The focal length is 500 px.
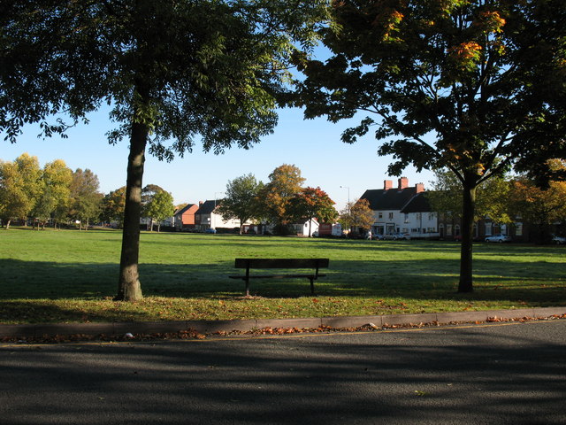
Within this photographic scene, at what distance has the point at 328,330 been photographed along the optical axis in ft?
27.3

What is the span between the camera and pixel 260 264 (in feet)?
37.3

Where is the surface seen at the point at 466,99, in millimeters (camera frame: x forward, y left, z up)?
(12805, -4744, 2915)

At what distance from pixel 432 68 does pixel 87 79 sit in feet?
26.8

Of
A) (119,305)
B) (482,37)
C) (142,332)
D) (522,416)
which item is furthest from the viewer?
(482,37)

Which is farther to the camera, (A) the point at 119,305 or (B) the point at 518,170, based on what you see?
(B) the point at 518,170

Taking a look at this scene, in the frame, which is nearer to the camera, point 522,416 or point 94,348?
point 522,416

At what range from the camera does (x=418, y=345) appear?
718 cm

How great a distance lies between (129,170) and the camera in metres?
10.4

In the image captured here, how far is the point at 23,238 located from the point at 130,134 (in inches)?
1434

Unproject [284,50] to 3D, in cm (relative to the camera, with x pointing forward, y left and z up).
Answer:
(979, -3, 321)

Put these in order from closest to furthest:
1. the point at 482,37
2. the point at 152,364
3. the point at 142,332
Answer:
the point at 152,364 < the point at 142,332 < the point at 482,37

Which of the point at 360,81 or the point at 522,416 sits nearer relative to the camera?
the point at 522,416

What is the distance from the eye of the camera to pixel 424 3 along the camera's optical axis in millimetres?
11352

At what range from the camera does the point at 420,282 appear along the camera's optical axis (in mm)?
15727

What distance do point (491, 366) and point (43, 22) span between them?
9.65 meters

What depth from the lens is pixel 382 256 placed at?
29.3 m

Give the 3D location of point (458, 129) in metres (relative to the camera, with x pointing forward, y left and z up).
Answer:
(11.84, -4.20, 1.98)

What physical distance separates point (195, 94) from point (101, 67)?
6.26 ft

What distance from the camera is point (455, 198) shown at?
61094 mm

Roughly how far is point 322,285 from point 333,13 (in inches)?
282

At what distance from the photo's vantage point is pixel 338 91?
13406 mm

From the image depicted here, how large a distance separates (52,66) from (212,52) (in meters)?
3.33
